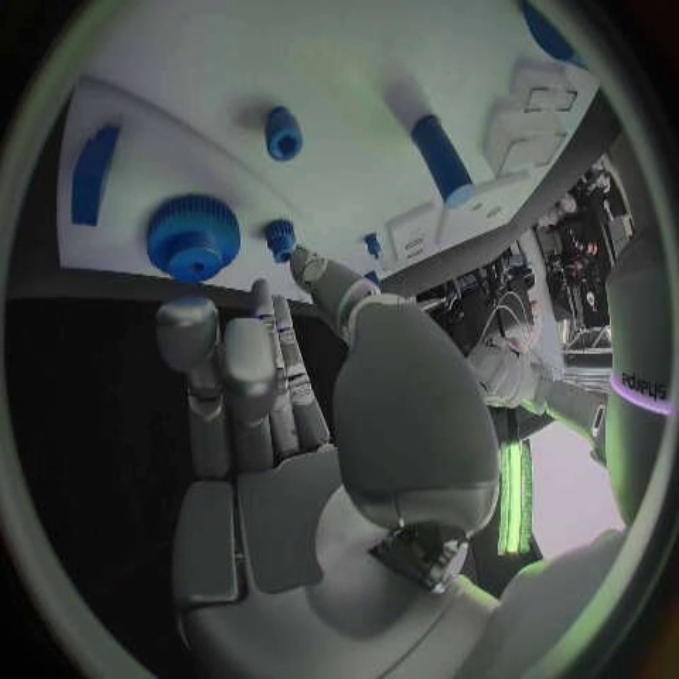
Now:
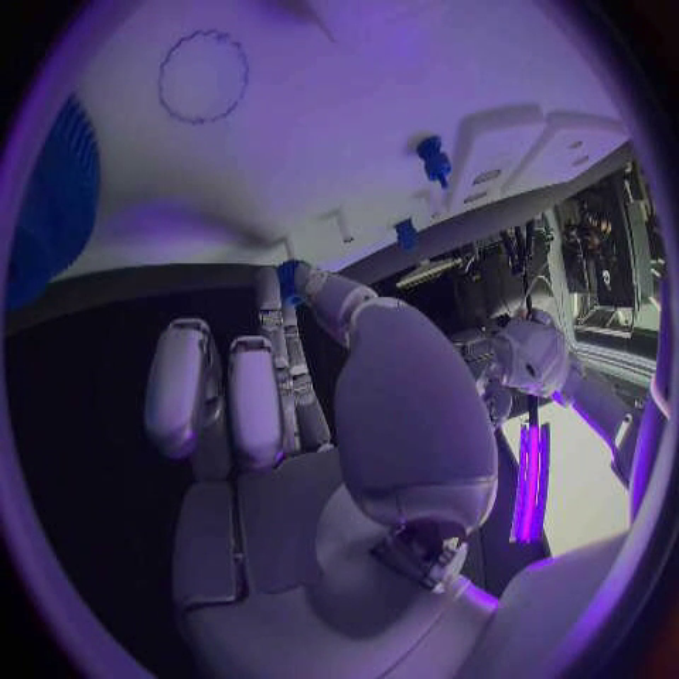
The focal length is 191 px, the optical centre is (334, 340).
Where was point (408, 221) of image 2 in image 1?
[370, 273]
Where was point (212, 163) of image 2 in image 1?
[267, 251]
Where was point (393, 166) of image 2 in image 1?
[351, 248]
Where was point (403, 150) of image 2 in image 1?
[354, 241]
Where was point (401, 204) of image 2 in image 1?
[362, 264]
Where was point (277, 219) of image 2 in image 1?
[290, 275]
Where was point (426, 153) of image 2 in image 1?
[366, 241]
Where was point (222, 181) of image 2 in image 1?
[269, 258]
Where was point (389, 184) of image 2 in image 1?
[351, 255]
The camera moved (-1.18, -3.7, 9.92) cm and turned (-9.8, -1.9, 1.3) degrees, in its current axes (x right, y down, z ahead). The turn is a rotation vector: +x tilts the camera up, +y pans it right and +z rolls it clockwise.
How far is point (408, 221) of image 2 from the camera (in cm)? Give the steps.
Same point in image 1: (370, 273)
Lens distortion: too large to triangulate
Depth by eye ≈ 18.1 cm
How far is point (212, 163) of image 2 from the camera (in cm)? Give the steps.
Same point in image 1: (267, 251)
Lens distortion: too large to triangulate
Depth by eye ≈ 5.2 cm
